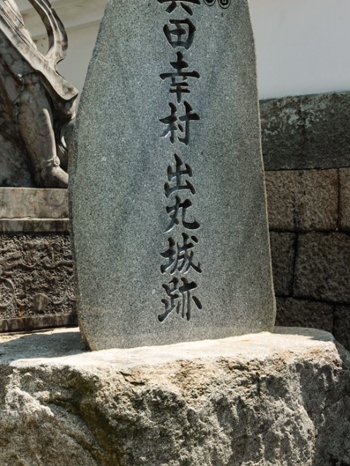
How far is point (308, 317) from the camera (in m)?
4.55
